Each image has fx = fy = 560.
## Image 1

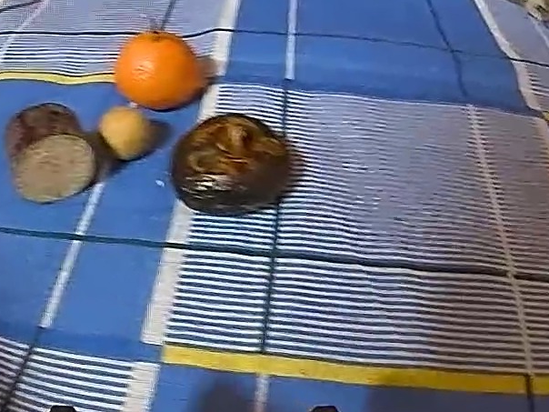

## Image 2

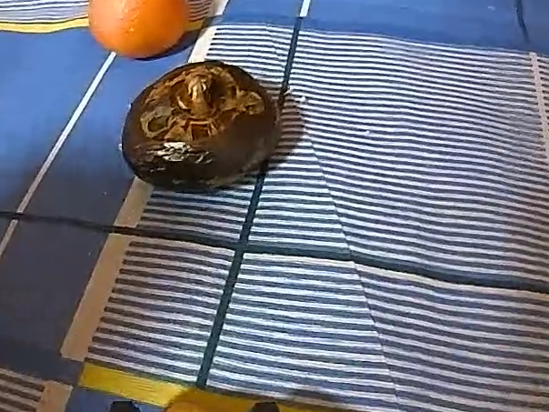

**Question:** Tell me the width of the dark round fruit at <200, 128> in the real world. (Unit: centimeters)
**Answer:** Looks like 4.7 centimeters.

